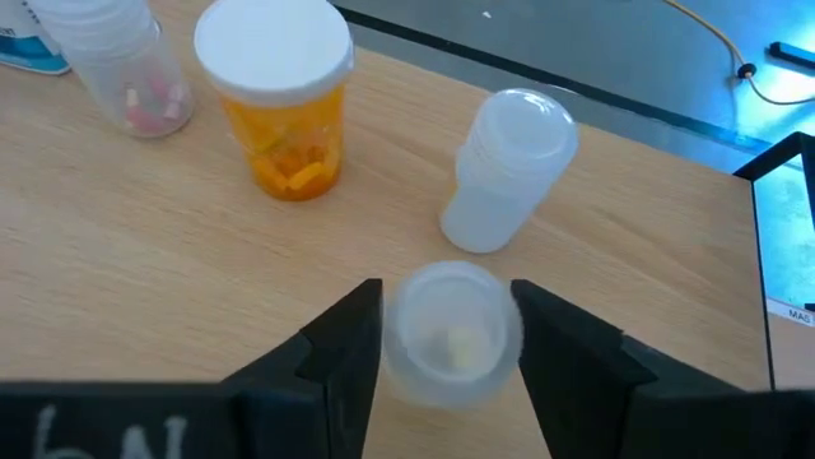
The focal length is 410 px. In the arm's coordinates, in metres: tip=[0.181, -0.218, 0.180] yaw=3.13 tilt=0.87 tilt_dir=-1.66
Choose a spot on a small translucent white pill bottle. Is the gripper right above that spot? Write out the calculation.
Small translucent white pill bottle: at (516, 153)
Going straight down, the gripper lands at: (447, 296)
Error right in the image ≈ 0.022 m
Error up in the image ≈ 0.043 m
Image right, in the arm's axes = (cos(yaw), sin(yaw)) = (cos(3.13), sin(3.13)) = (-1.000, 0.012)
Image up, in the arm's axes = (-sin(yaw), cos(yaw)) = (-0.012, -1.000)
Move = error right * image right + error up * image up = 0.022 * (-1.000, 0.012) + 0.043 * (-0.012, -1.000) = (-0.023, -0.043) m
New position = tip + move = (0.181, -0.218) + (-0.023, -0.043) = (0.158, -0.261) m
Length of the move = sqrt((-0.023)^2 + (-0.043)^2) = 0.049 m
Lined up (within 0.02 m)? 0.049 >= 0.02, so no
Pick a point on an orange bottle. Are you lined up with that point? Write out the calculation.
Orange bottle: at (278, 65)
Going straight down, the gripper lands at: (447, 296)
Error right in the image ≈ -0.050 m
Error up in the image ≈ 0.059 m
Image right, in the arm's axes = (cos(yaw), sin(yaw)) = (cos(3.13), sin(3.13)) = (-1.000, 0.012)
Image up, in the arm's axes = (-sin(yaw), cos(yaw)) = (-0.012, -1.000)
Move = error right * image right + error up * image up = -0.050 * (-1.000, 0.012) + 0.059 * (-0.012, -1.000) = (0.049, -0.060) m
New position = tip + move = (0.181, -0.218) + (0.049, -0.060) = (0.230, -0.278) m
Length of the move = sqrt(0.049^2 + (-0.060)^2) = 0.077 m
Lined up (within 0.02 m)? 0.077 >= 0.02, so no
